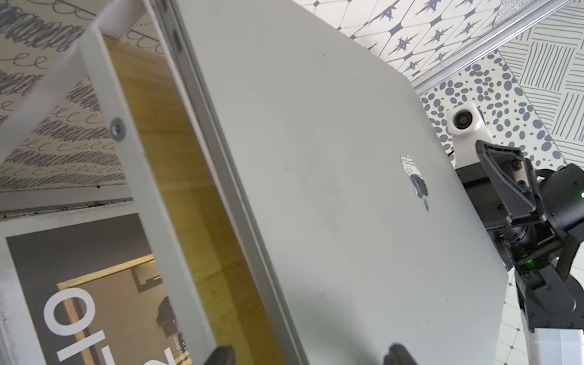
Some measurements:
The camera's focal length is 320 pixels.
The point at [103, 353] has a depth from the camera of 7.7 in.
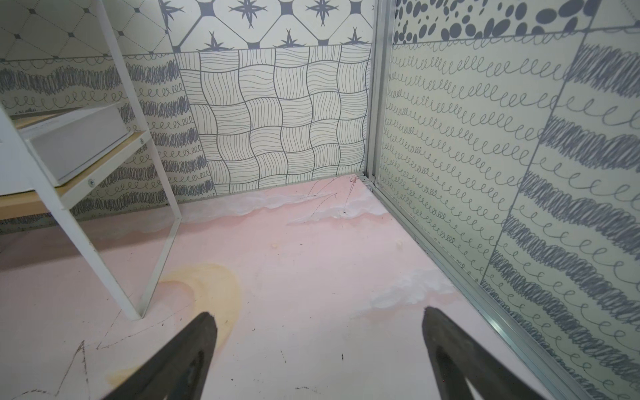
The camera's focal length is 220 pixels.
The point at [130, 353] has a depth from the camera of 9.5 in.
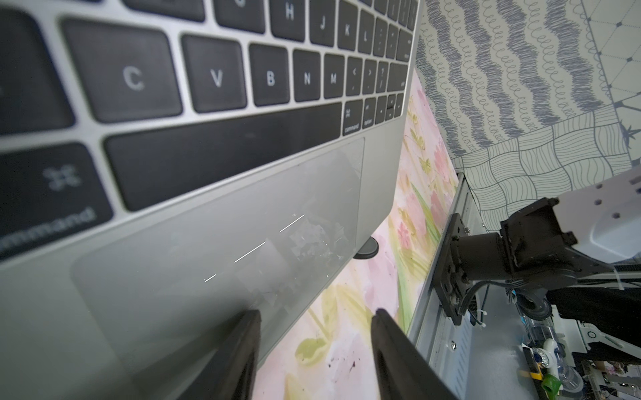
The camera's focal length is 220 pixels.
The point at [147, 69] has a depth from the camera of 1.8 in.
